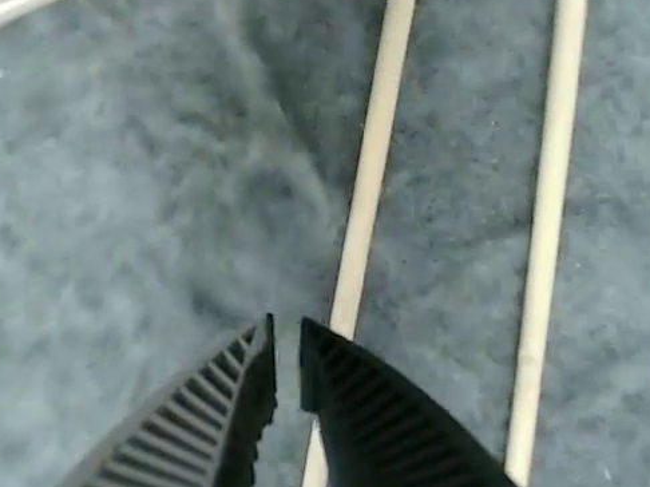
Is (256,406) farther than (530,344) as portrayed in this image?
No

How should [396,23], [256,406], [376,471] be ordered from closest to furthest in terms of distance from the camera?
1. [376,471]
2. [256,406]
3. [396,23]

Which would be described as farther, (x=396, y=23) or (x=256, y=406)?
(x=396, y=23)

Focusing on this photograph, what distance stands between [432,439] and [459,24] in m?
0.092

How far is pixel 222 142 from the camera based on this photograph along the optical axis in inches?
5.51

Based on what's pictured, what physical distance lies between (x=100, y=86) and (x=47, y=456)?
0.091 meters

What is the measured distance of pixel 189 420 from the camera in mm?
96

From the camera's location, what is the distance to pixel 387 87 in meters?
0.135

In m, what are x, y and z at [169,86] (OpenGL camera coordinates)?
(-0.035, 0.036, -0.139)

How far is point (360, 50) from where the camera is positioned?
137mm

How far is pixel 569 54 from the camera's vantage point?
133 mm

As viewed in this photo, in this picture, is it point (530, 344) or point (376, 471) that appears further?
point (530, 344)

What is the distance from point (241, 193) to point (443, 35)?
0.058 m

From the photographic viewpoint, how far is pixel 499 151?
0.139 m

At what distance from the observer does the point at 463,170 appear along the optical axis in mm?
140

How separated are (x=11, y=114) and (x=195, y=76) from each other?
43 mm

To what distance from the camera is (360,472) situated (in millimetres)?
90

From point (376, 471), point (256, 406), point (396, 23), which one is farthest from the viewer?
point (396, 23)

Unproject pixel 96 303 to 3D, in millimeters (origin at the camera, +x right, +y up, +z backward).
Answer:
(-54, -14, -145)

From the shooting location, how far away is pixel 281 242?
0.467 ft

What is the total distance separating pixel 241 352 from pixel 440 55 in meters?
0.079

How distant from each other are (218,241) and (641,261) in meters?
0.100

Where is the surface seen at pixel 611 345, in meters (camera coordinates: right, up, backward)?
(0.069, -0.025, -0.144)
